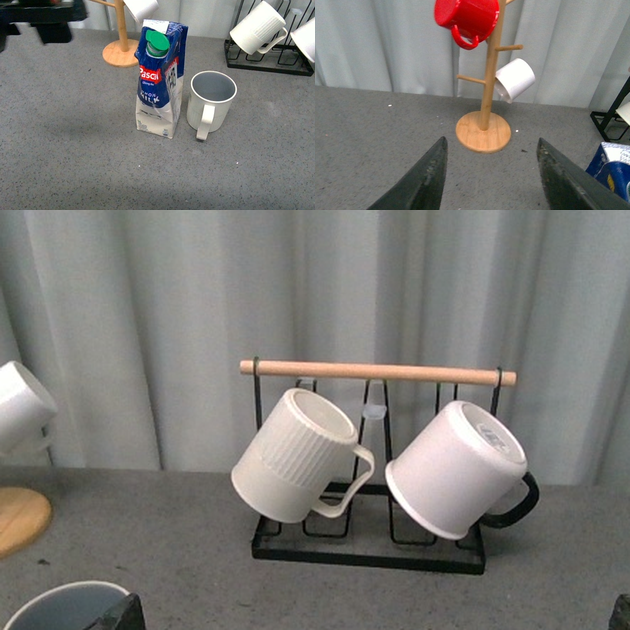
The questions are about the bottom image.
Question: in gripper frame, up/down to the cup at (42, 625)? Use a full sentence.
Answer: The up/down offset of the cup at (42, 625) from the tool axis, in the gripper's frame, is 19.4 centimeters down.

Question: How far to the side of the end effector does the cup at (42, 625) lie? Use a full sentence.
Answer: With respect to the gripper tips, the lateral displacement of the cup at (42, 625) is 18.9 centimeters to the left.

